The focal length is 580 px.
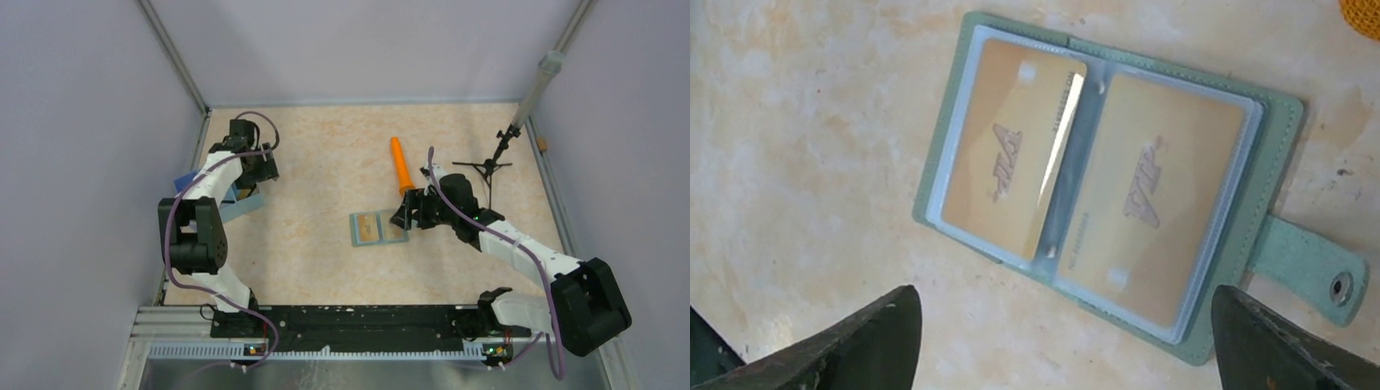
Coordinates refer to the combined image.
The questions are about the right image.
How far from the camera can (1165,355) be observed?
22.3 cm

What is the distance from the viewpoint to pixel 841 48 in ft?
1.088

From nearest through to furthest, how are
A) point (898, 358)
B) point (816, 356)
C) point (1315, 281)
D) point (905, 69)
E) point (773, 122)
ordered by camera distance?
1. point (816, 356)
2. point (898, 358)
3. point (1315, 281)
4. point (905, 69)
5. point (773, 122)

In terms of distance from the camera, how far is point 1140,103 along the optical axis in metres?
0.217

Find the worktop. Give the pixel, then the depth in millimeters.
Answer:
[784,56], 360 millimeters

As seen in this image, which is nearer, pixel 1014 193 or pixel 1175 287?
pixel 1175 287

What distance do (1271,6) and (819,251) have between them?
27.4 cm

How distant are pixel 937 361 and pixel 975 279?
2.02 inches

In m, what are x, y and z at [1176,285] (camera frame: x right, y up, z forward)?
(0.053, -0.034, 0.210)

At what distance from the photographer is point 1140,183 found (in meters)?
0.217

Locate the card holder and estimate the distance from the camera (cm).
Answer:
[1282, 248], 19.6 cm

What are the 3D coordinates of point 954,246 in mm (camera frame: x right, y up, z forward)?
(-39, -25, 286)

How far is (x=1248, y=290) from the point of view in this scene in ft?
0.672

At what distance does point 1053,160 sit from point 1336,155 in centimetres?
10.7

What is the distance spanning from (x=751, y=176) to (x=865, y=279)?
4.76 inches

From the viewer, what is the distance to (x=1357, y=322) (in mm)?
184

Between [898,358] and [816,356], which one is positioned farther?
[898,358]

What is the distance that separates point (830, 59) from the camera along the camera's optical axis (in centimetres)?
33.6

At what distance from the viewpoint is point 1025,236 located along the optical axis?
247mm
